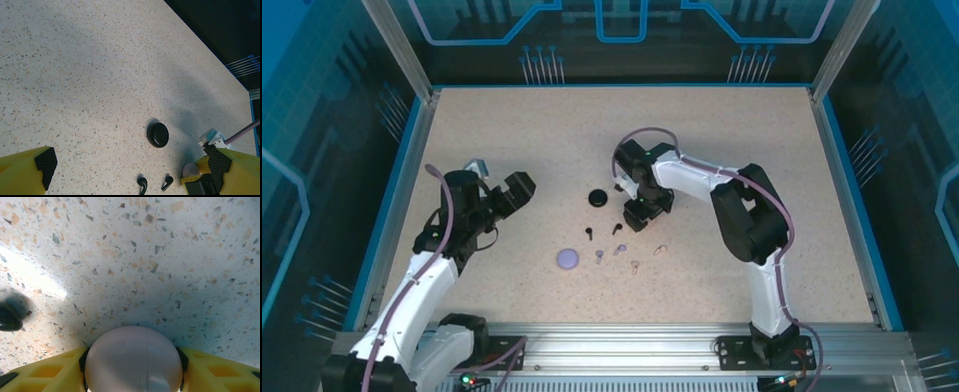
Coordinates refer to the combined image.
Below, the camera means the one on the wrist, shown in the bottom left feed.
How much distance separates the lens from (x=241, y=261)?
0.070 m

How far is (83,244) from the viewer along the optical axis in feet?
0.225

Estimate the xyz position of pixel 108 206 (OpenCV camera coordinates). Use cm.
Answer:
(-0.9, -3.6, 6.3)

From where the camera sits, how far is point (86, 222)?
0.214ft

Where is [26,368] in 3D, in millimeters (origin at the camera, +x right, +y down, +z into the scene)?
(-43, 30, 65)

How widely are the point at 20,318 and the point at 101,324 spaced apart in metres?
0.043

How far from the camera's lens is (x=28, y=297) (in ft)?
0.260

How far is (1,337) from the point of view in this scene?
90mm

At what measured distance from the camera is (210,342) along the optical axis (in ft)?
0.290

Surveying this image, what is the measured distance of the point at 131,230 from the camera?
2.61 inches

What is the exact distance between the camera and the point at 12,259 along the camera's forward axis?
7.2 cm

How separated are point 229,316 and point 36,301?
9.9cm

